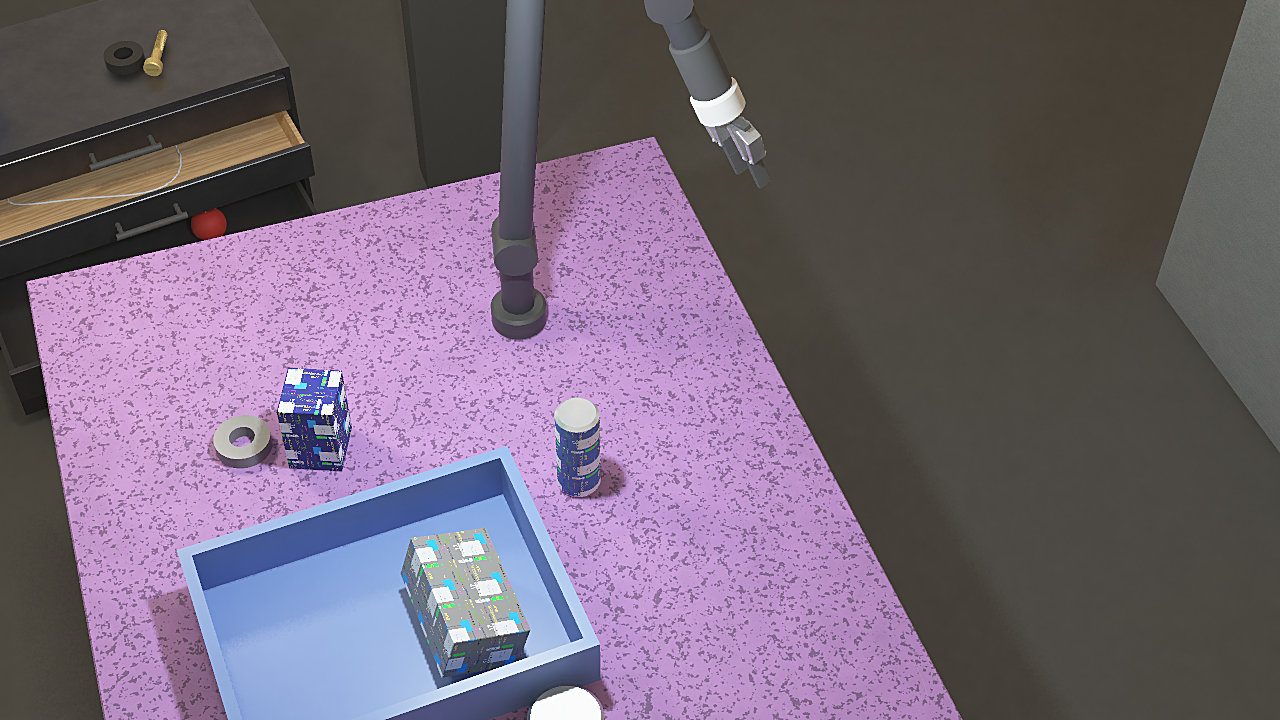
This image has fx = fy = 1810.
Estimate the distance between the camera and the box seen at (464, 602). (in meters) Leave out the unit.
2.02
Give the depth of the spot at pixel (1063, 17) relative to the camera. (in meters) Leave out the unit.
3.82
Calculate the distance from the can seen at (578, 446) to the box seen at (464, 602). (in meters) Leave out the unit.
0.24
How far apart, point to point, are the spot at pixel (1063, 17) and the spot at pixel (620, 285)? (in meters) Leave out the unit.
1.77
How far back from the lens is the can seen at (578, 446)? (in meters) Leave out the unit.
2.13
In this image, which is closer: the spot at pixel (468, 265) or the spot at pixel (297, 541)?
spot at pixel (297, 541)
In this picture, how far from the camera is the spot at pixel (576, 418)? (in meters) Leave out the unit.
2.12
